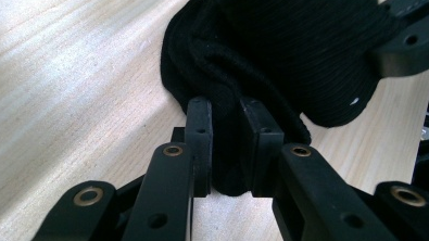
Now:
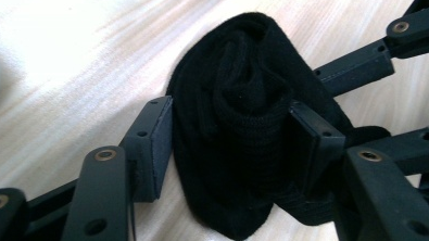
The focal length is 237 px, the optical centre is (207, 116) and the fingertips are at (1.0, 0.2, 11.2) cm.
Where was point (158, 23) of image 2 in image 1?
out of view
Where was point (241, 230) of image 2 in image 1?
[232, 188]
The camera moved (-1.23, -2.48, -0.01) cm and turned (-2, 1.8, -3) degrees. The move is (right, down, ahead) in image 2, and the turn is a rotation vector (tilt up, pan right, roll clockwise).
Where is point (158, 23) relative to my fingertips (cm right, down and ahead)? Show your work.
In image 1: out of view, so can't triangulate
Depth by eye ≈ 11.8 cm
Right of the camera = (x - centre x) × depth / focal length = (158 - 207) × 11.8 / 237 = -2.4 cm
Down from the camera = (y - centre y) × depth / focal length = (23 - 116) × 11.8 / 237 = -4.6 cm
Offset = (right, down, depth) - fingertips = (-2.4, -4.6, 11.8) - (1.0, 0.2, 11.2) = (-3.4, -4.8, 0.6) cm
Between the fingers? no
